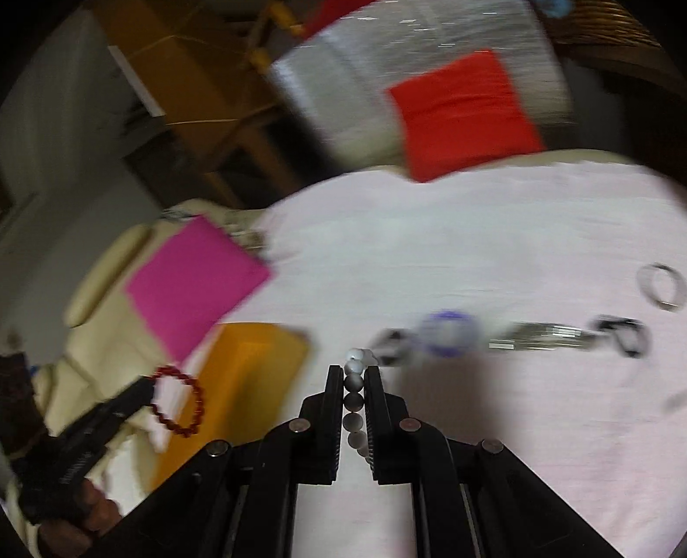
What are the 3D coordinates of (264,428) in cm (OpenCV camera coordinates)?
(-9.9, 18.0, 28.2)

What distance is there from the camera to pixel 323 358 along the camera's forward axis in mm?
358

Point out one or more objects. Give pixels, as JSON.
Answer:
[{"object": "orange box", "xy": [254, 371]}, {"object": "white bead bracelet", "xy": [354, 390]}, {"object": "clear bangle", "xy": [662, 285]}, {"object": "black ring", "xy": [625, 336]}, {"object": "silver chain", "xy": [542, 334]}]

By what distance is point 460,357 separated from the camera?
24.2 cm

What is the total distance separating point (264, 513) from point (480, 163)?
0.773 m

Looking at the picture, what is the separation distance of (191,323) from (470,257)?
2.159ft

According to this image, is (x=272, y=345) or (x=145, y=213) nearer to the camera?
(x=272, y=345)

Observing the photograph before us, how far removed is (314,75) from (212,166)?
59.7 centimetres

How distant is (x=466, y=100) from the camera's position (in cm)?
59.4

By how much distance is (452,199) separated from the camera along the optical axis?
0.480m

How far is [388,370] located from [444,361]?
0.210 ft

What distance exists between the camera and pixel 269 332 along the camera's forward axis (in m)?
0.371

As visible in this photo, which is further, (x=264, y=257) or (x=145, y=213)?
(x=145, y=213)

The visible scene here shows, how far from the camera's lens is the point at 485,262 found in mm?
315

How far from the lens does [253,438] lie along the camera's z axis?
0.268 metres

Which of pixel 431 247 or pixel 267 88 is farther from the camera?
pixel 267 88

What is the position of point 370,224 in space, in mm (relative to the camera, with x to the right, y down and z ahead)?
(57, -117, 569)

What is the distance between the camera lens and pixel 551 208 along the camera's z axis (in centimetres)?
31.0
